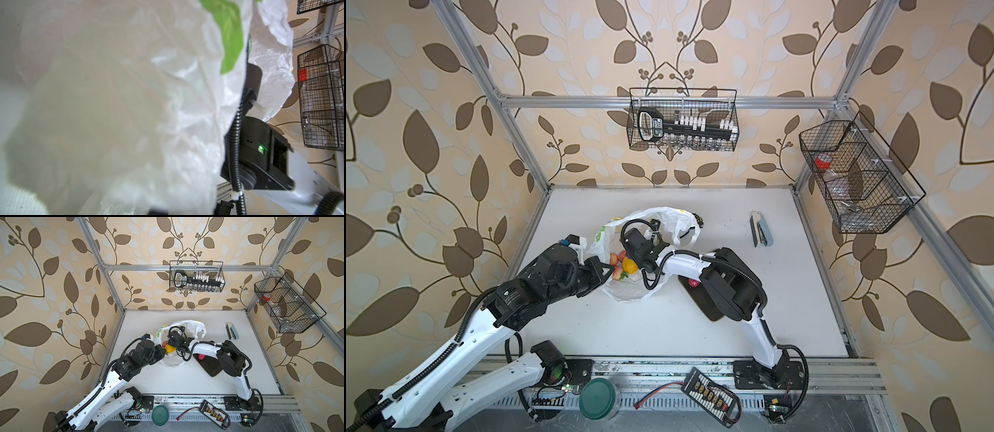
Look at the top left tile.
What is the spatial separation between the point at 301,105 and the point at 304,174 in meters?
0.536

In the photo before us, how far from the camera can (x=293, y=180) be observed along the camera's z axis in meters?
0.132

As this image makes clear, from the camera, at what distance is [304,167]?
149 millimetres

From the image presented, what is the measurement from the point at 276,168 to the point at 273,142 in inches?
1.26

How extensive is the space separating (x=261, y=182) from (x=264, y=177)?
10mm

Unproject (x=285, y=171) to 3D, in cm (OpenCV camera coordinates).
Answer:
(12.7, 6.6, 13.4)

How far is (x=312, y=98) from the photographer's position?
19.27 inches

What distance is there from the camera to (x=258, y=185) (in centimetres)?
13.7

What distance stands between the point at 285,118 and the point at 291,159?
0.656 metres

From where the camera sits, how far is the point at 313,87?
0.496 meters

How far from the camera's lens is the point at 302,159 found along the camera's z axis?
15.3 cm

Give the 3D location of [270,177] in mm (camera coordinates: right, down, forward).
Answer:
(102, 68, 124)

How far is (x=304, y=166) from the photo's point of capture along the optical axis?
0.490ft

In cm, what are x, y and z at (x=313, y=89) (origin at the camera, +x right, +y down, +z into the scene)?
(59.0, -7.0, 49.5)

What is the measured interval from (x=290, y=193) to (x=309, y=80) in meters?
0.629

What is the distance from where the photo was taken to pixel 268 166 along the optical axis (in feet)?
0.415

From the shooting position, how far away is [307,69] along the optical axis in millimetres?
524
